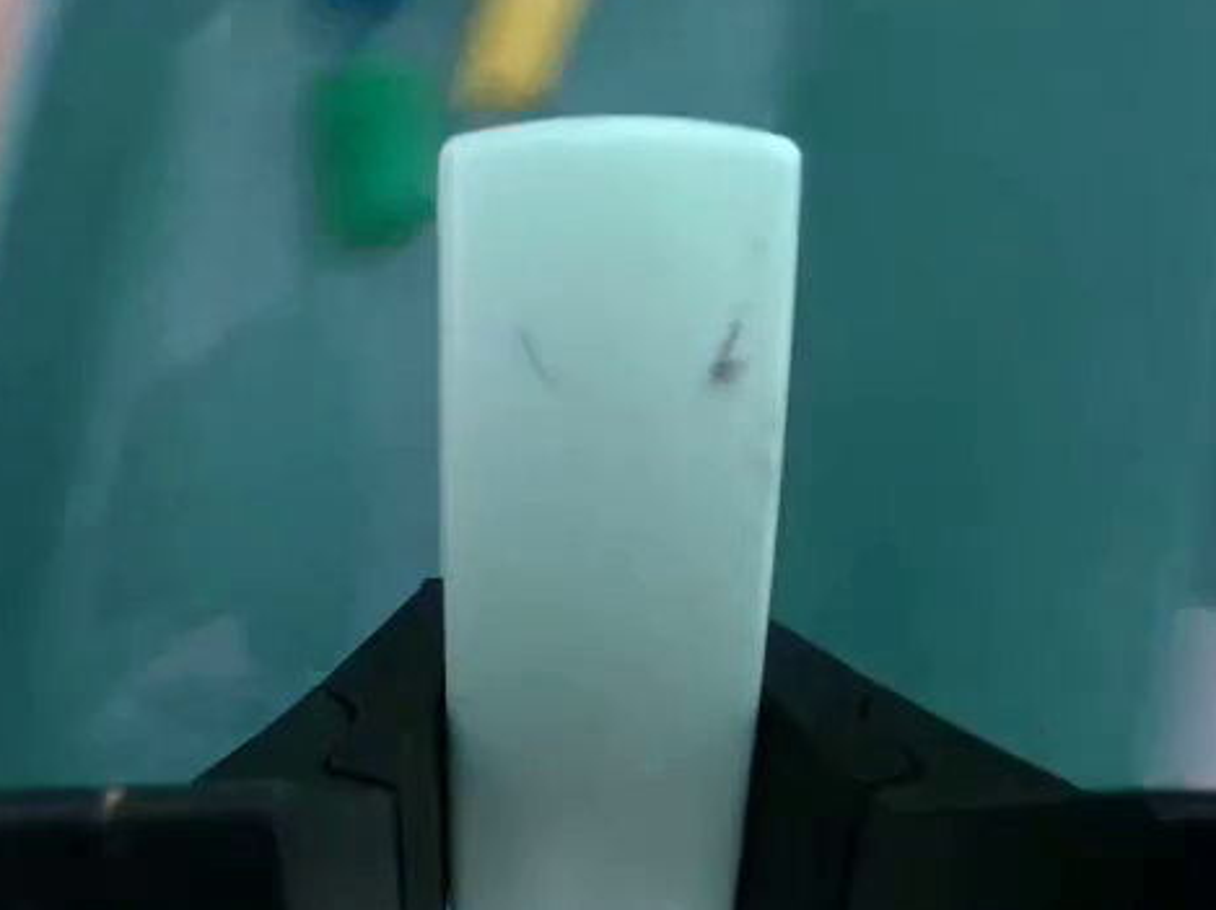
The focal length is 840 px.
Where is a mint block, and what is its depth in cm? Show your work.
Pixel: (615, 480)
Opposite edges: (442, 518), (776, 518)
Size in pixels = 776 - 442 = 334 px
Actual size ~ 3.0 cm
Distance from the camera = focal length * actual size / size in pixels = 840 * 3.0 / 334 = 7.5 cm
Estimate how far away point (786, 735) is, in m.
0.072
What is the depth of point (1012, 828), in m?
0.047
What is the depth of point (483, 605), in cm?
7.6
